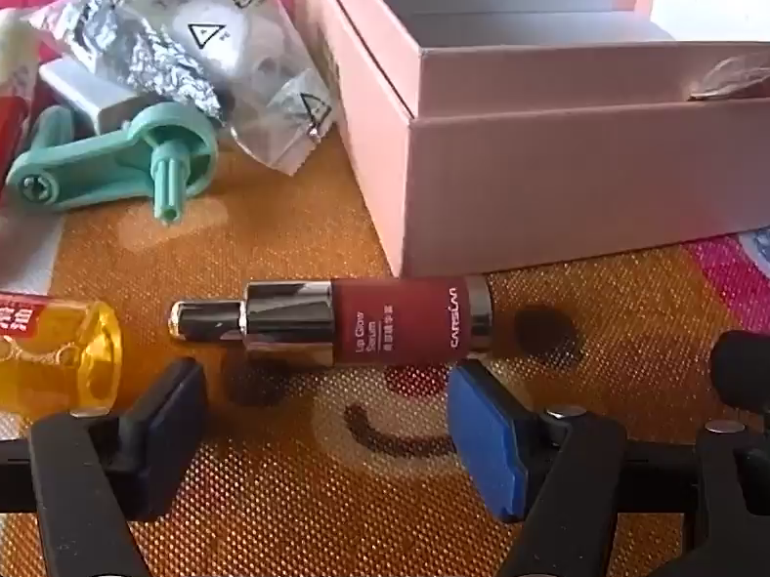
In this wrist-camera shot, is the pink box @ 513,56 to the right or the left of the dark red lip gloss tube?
Right.
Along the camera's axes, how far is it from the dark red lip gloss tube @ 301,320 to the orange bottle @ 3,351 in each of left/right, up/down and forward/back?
Left by 2.6 in, down by 0.3 in and back by 0.6 in.
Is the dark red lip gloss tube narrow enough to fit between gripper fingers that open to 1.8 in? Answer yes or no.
Yes.
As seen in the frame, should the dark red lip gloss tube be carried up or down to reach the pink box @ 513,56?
Up.
